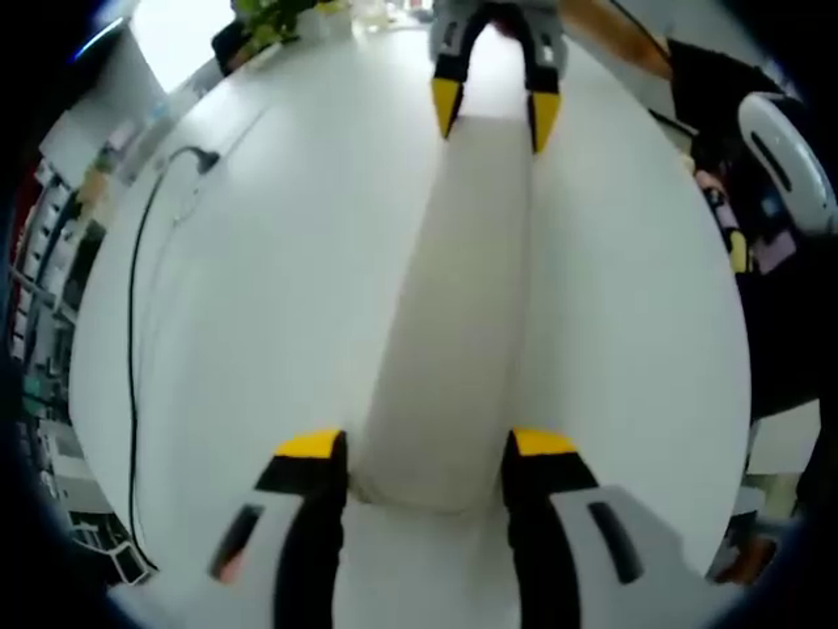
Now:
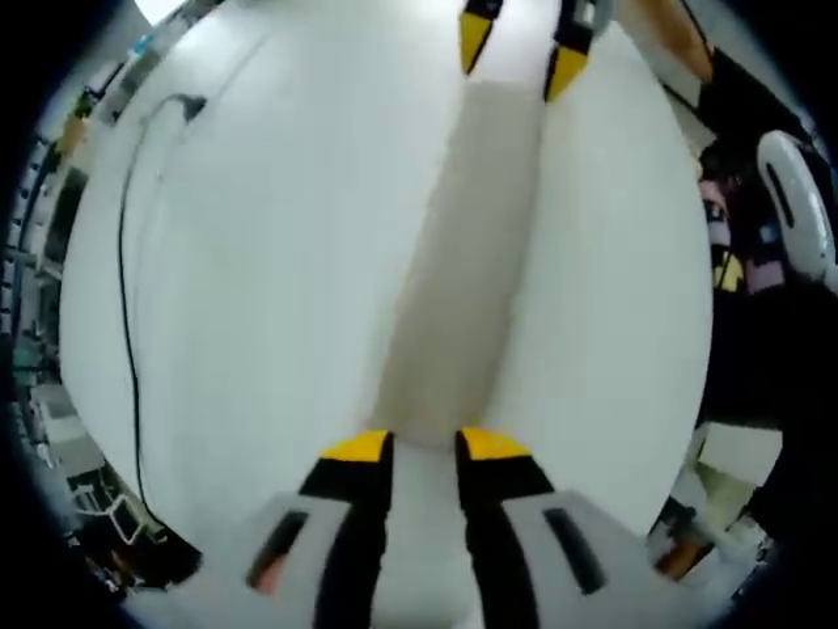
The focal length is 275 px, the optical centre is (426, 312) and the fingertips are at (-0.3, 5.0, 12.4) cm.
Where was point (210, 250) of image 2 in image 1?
[218, 287]
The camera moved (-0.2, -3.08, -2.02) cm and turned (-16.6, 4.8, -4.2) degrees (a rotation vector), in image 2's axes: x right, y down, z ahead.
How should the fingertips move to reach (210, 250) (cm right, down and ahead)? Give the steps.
Same point in image 1: (218, 287)
Lens distortion: large, but it mostly cancels out here
Corrected for the turn = (218, 287) rotated by (16.6, -4.8, 4.2) degrees = (165, 177)
Shift in y = 177 − 250 = -73 px
Pixels from centre = 177 − 312 = -135 px
Depth = (focal length × move down − pixels from centre × move ahead) ÷ shift = (275 × (-3.08) − (-135) × (-2.02)) ÷ (-73) = (-847 − 272.7) ÷ (-73) = -1119.7 ÷ (-73) = 15.3 cm
Right of the camera ≈ -16.0 cm
Down from the camera ≈ -4.5 cm
Offset = (right, down, depth) − fingertips = (-16.0, -4.5, 15.3) − (-0.3, 5.0, 12.4) = (-15.7, -9.5, 2.9) cm
Between the fingers? no
